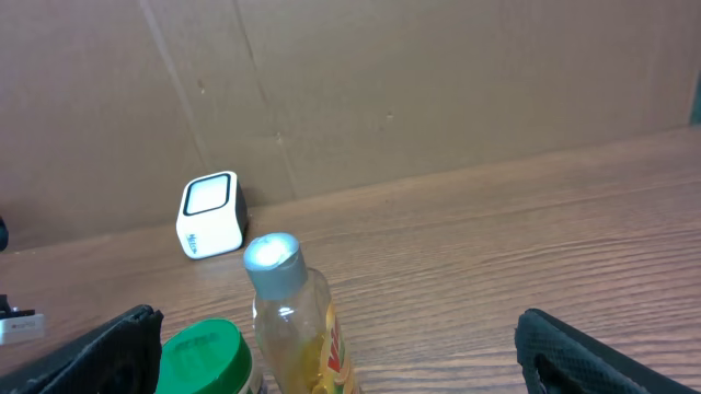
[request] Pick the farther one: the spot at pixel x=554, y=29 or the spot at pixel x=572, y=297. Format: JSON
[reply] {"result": "spot at pixel x=554, y=29"}
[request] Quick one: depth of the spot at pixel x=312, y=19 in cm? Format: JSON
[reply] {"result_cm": 53.2}
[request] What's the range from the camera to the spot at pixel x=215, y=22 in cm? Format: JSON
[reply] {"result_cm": 54.2}
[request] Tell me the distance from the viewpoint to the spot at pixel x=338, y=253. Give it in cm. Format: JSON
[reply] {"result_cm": 46.7}
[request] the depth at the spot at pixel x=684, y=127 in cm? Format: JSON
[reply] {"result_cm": 56.8}
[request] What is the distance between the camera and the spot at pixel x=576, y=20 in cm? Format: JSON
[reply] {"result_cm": 51.0}
